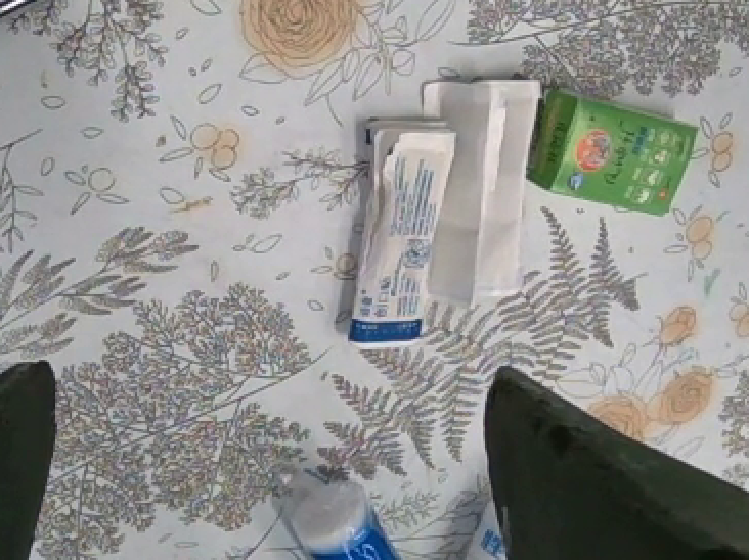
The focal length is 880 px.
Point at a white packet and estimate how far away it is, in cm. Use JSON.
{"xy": [414, 144], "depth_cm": 30.2}
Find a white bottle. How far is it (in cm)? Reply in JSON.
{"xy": [328, 516], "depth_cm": 33.4}
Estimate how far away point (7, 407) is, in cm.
12.4
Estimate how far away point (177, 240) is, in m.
0.304
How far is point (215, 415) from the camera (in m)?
0.334
